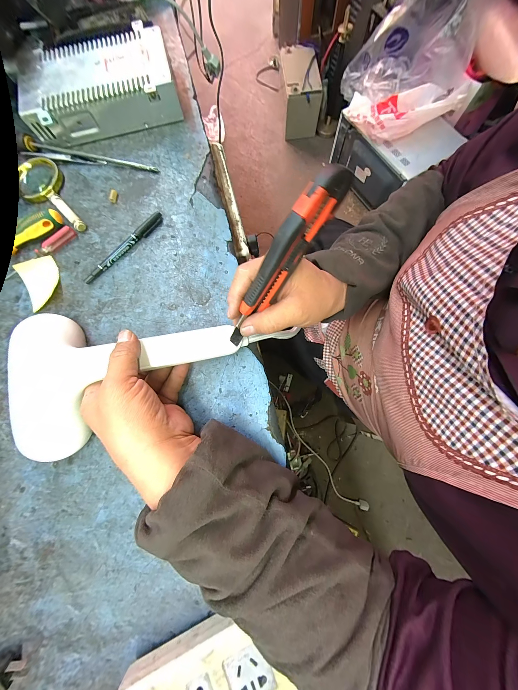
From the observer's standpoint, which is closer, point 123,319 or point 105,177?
point 123,319

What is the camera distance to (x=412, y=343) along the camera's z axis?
0.739ft

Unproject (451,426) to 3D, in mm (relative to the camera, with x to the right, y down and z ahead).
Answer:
(152, 64, 189)

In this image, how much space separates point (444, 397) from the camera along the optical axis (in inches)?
7.63

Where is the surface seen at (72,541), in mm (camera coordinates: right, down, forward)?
(-203, 214, 261)

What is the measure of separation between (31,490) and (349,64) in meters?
1.814

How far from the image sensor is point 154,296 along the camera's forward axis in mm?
318

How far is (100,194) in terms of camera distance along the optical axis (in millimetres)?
353

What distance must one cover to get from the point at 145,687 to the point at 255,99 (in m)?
2.172

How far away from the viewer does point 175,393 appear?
0.278 meters

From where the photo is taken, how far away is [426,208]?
284 mm

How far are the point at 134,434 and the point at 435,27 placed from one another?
1647 mm

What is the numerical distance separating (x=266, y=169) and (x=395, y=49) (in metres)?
0.669

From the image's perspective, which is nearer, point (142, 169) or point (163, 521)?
point (163, 521)

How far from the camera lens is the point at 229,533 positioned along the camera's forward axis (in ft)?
0.579

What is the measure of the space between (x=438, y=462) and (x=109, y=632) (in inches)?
14.28

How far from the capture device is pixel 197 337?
0.884 ft

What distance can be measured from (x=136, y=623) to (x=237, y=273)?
1.215 ft

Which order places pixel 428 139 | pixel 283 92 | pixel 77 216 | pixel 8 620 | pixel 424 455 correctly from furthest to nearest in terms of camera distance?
pixel 283 92 → pixel 428 139 → pixel 77 216 → pixel 8 620 → pixel 424 455

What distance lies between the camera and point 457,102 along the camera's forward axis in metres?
0.854

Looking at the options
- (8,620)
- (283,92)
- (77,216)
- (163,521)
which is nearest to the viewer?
(163,521)

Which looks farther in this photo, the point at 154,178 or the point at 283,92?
the point at 283,92

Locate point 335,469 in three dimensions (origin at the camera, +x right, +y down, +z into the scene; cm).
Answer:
(32.3, 52.4, 100.7)
